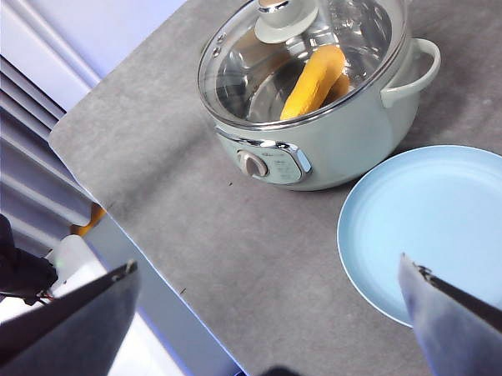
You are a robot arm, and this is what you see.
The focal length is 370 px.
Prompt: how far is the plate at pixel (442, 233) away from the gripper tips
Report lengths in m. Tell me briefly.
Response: Distance is 0.303 m.

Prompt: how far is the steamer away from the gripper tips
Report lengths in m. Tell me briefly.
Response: Distance is 0.266 m.

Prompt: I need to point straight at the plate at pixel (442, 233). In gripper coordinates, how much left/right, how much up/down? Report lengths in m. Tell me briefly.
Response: Move 0.172 m right and 0.099 m down.

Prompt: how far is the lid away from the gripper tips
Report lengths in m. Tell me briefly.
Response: Distance is 0.422 m.

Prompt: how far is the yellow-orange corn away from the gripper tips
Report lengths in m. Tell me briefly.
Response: Distance is 0.353 m.

